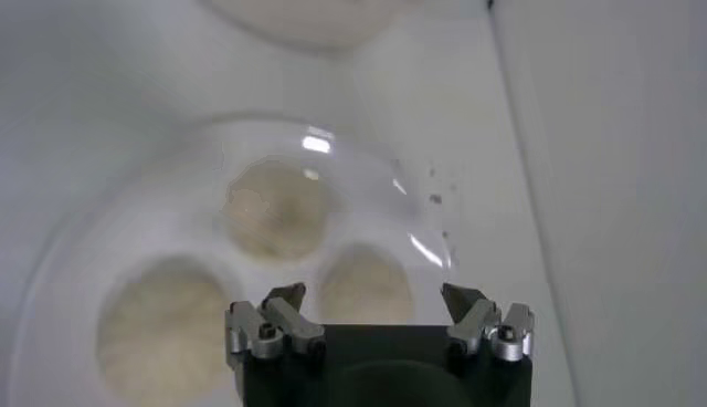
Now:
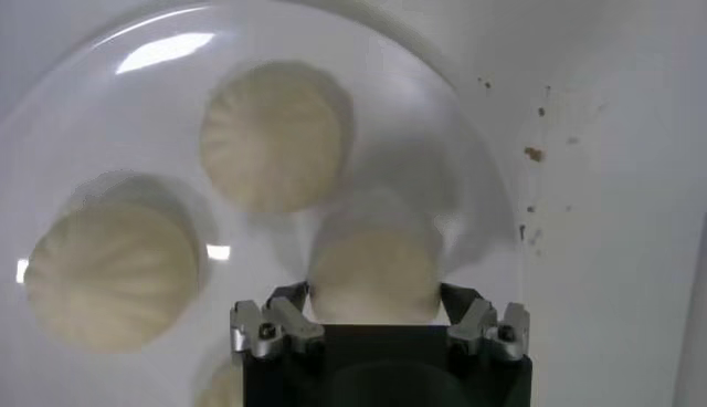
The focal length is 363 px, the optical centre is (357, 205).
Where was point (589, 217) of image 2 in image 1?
[478, 236]
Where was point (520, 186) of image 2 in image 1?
[433, 220]
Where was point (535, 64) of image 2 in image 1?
[424, 143]
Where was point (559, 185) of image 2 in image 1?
[456, 217]
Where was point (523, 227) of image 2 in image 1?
[441, 247]
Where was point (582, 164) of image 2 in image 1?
[465, 202]
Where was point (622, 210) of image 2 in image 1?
[495, 229]
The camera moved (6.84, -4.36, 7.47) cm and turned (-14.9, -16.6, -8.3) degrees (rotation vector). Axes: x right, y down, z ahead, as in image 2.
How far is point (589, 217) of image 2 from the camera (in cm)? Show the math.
In image 1: (478, 236)
Lens distortion: small
With the camera's turn undone = (478, 236) rotated by (14.9, 16.6, 8.3) degrees = (613, 167)
Parallax in y = 167 - 217 = -50 px
Pixels from centre = 167 - 205 = -38 px
Depth = (focal length × move down - pixels from centre × move ahead) / parallax = (363 × (-4.36) - (-38) × 7.47) / (-50) = (-1582.68 - (-283.86)) / (-50) = -1298.82 / (-50) = 26.0 cm
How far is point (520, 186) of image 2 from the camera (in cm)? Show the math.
In image 1: (433, 220)
Lens distortion: small
With the camera's turn undone = (433, 220) rotated by (14.9, 16.6, 8.3) degrees = (561, 141)
Parallax in y = 141 - 186 = -45 px
Pixels from centre = 141 - 205 = -64 px
Depth = (focal length × move down - pixels from centre × move ahead) / parallax = (363 × (-4.36) - (-64) × 7.47) / (-45) = (-1582.68 - (-478.08)) / (-45) = -1104.6 / (-45) = 24.5 cm
